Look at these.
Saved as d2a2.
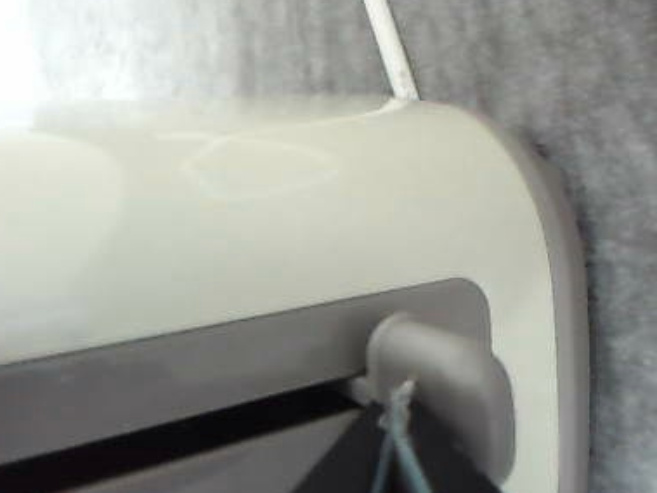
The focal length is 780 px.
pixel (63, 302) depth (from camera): 12.3 cm
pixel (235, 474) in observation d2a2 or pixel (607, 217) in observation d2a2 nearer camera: pixel (235, 474) in observation d2a2
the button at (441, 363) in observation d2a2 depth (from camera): 13.2 cm
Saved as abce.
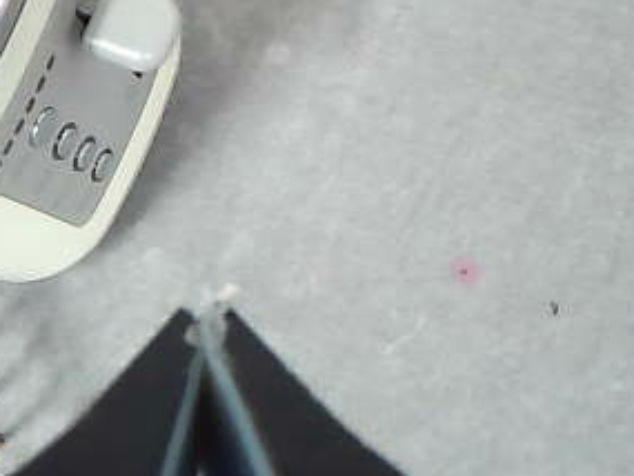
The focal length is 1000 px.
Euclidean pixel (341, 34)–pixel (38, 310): 18.3 cm
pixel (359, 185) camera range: 43.4 cm
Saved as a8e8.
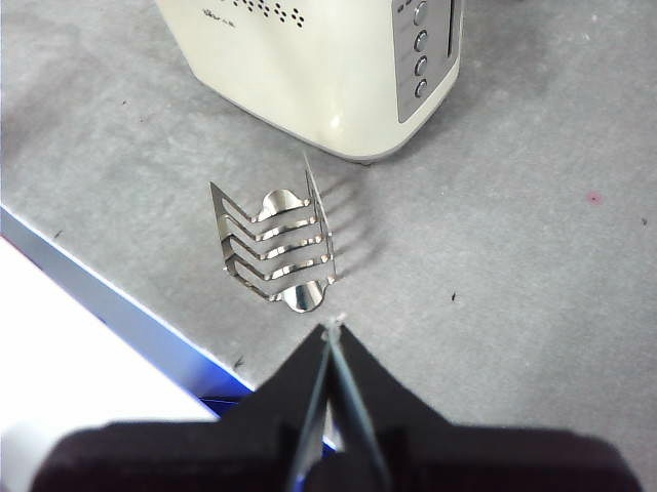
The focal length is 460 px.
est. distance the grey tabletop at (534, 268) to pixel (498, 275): 2.6 cm
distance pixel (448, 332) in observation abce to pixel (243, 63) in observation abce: 14.7 cm
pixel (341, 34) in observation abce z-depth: 44.3 cm
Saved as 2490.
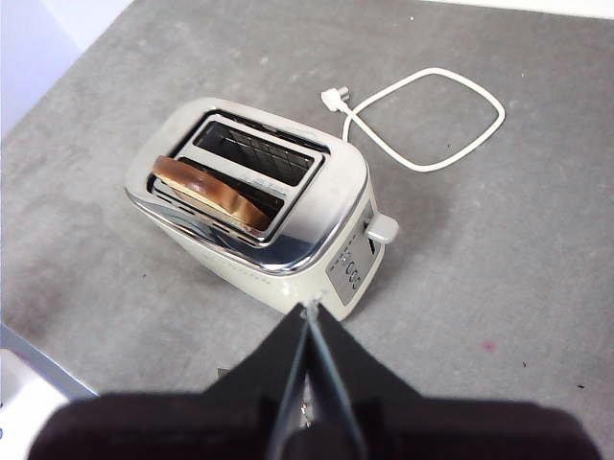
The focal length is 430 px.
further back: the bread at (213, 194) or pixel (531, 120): pixel (531, 120)
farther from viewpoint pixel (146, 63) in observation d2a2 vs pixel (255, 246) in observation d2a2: pixel (146, 63) in observation d2a2
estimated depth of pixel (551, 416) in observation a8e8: 28.8 cm
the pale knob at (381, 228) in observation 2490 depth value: 40.7 cm
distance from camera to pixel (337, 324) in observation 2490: 11.2 cm
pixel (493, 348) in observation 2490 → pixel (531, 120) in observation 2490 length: 31.4 cm
